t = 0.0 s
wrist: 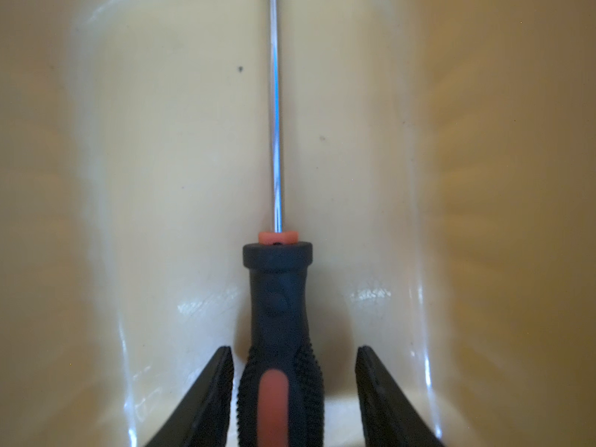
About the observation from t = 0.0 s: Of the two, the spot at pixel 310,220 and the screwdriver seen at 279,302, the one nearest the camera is the screwdriver seen at 279,302.
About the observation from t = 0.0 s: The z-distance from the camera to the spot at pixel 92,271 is 10.2 centimeters.
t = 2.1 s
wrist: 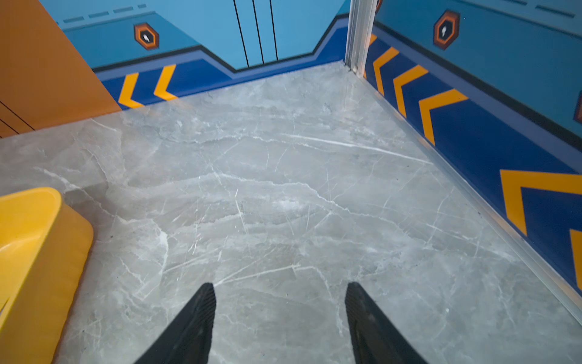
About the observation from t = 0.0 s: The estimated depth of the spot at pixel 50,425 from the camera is 8.4 centimeters.
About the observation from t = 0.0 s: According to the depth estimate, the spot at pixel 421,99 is 9.9 centimeters from the camera.
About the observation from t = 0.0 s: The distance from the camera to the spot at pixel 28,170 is 8.5 centimeters.
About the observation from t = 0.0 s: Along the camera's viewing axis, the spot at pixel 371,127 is 10.4 centimeters out.
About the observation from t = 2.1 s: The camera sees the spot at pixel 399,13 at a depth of 37.1 centimeters.
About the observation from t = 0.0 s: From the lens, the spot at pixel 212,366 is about 8.1 centimeters away.
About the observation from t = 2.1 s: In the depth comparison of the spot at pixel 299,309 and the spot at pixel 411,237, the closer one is the spot at pixel 299,309.
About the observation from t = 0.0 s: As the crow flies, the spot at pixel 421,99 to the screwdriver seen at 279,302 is 9.1 centimeters.
